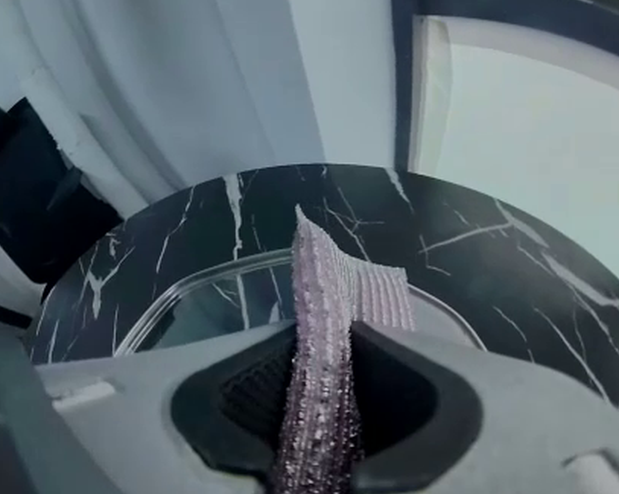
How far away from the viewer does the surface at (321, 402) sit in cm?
~8.6 centimetres.
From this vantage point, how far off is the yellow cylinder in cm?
This photo doesn't show any yellow cylinder.
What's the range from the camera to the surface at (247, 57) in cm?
~18.5 centimetres.
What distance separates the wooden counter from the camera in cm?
There isn't a wooden counter in this view.
